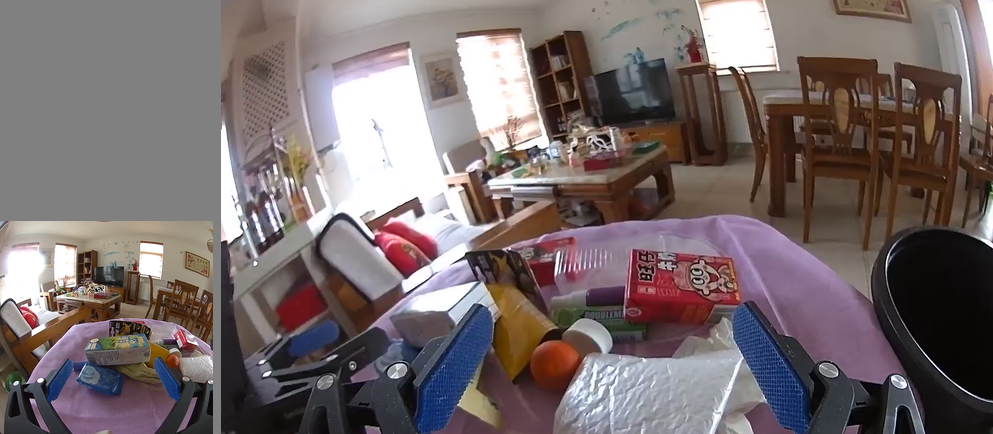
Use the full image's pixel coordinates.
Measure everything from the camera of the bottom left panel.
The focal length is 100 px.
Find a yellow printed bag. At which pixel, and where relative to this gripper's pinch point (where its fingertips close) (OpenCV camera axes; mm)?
(142, 372), offset (53, 40, 27)

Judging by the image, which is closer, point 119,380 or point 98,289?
point 119,380

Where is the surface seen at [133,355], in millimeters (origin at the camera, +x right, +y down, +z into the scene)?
(46, 47, 163)

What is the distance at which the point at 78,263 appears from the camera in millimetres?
3394

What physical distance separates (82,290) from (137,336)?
2408mm

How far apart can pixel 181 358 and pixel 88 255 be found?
423.0cm

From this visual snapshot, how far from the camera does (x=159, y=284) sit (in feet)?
8.994

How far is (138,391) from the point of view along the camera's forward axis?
14.3 cm

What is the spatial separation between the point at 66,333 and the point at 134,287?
10.395ft

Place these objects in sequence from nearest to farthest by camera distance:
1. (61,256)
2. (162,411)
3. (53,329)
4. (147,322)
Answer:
(162,411), (147,322), (53,329), (61,256)

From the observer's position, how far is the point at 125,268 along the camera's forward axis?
3036 mm

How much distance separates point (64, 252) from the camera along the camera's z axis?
2699 mm

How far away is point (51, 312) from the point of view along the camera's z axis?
4.931ft

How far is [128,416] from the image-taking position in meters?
0.105

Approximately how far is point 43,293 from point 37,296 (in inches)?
14.55

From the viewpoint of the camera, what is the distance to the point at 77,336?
286mm

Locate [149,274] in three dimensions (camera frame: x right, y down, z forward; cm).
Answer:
(139.0, -177.3, 281.9)
